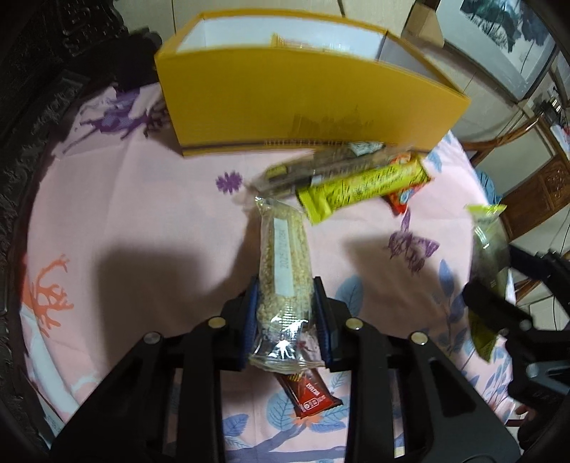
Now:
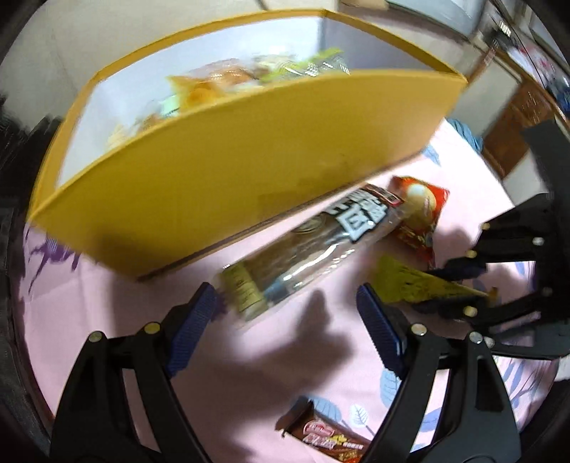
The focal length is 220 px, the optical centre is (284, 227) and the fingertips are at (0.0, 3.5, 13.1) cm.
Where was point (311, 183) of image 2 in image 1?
[331, 124]
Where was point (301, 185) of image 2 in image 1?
[324, 122]
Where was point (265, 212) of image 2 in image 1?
[293, 132]
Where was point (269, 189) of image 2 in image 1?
[304, 113]
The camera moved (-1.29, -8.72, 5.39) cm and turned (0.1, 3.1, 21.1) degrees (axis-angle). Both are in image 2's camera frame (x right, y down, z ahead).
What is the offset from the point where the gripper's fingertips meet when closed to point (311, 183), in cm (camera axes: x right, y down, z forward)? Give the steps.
Match in image 1: (331, 124)
Lens distortion: too large to triangulate
Depth by eye: about 14.9 cm
Right of the camera = (x - centre x) * depth / focal length = (311 - 284) * 14.9 / 220 = 1.8 cm
Down from the camera = (y - centre y) * depth / focal length = (183 - 227) * 14.9 / 220 = -3.0 cm
Offset = (right, down, depth) - fingertips = (1.8, -3.0, 14.9) - (0.0, 3.5, 13.1) = (1.8, -6.5, 1.8) cm
Would closing now pinch that exact spot? no
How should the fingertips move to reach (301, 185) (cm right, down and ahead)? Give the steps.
Match in image 1: (324, 122)
Lens distortion: too large to triangulate
Depth by eye: about 14.5 cm
Right of the camera = (x - centre x) * depth / focal length = (301 - 284) * 14.5 / 220 = 1.1 cm
Down from the camera = (y - centre y) * depth / focal length = (185 - 227) * 14.5 / 220 = -2.8 cm
Offset = (right, down, depth) - fingertips = (1.1, -2.8, 14.5) - (0.0, 3.5, 13.1) = (1.1, -6.3, 1.4) cm
Would closing now pinch that exact spot? no
